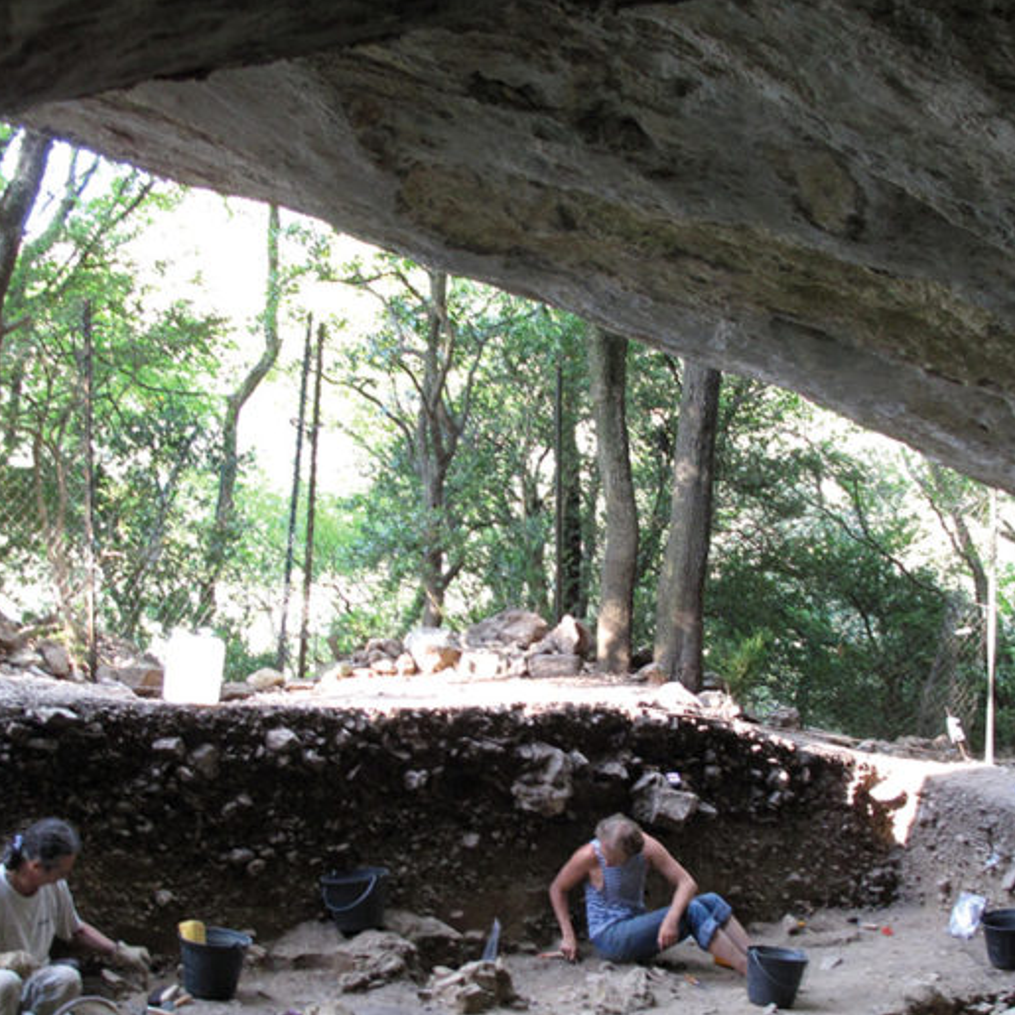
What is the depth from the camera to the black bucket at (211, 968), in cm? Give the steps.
Edge pixels: (216, 926), (216, 1001)
Real span across the view ≈ 30.7 cm
Apparent span = 1001 − 926 = 75 px
Focal length ≈ 1330 px
Distance = focal length × real span / apparent span = 1330 × 30.7 / 75 = 544.4 cm
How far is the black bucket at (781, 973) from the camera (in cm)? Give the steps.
Edge pixels: (777, 946), (777, 1009)
Real span across the view ≈ 29.2 cm
Apparent span = 1009 − 946 = 63 px
Distance = focal length × real span / apparent span = 1330 × 29.2 / 63 = 616.4 cm
